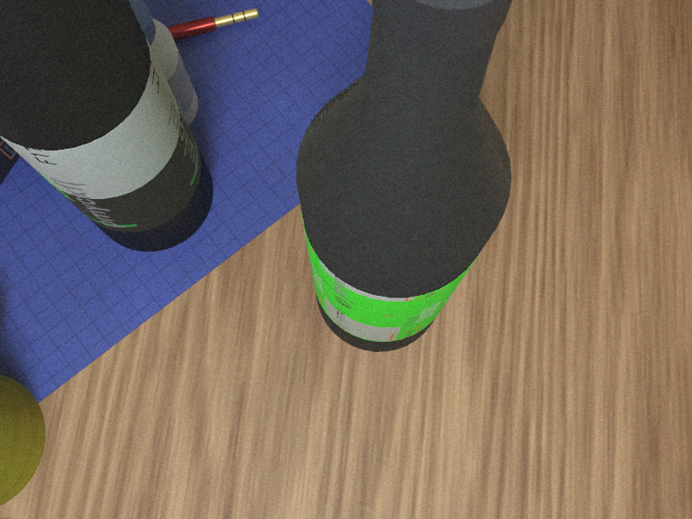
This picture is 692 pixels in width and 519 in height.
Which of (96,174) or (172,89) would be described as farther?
(172,89)

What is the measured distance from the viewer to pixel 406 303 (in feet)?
0.927

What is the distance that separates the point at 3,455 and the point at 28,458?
3.1cm

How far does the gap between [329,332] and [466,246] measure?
19.8 centimetres

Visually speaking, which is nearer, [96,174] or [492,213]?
[492,213]

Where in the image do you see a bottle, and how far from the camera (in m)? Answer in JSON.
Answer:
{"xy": [404, 172], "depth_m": 0.201}

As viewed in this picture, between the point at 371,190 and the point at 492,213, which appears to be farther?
the point at 492,213

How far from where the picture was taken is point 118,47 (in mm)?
263

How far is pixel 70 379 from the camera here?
1.354 ft

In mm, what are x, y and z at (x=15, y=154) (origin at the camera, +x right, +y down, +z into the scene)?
(-208, -66, 442)

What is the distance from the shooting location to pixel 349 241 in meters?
0.233

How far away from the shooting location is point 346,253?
23.8 cm

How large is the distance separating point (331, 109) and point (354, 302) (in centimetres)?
9.8

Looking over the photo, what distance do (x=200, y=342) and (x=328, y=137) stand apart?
231 mm

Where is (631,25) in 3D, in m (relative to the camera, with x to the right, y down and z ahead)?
(0.194, -0.158, 0.477)

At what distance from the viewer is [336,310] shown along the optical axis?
0.341 metres

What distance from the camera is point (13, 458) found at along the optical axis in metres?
0.366

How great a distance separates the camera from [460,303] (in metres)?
0.425
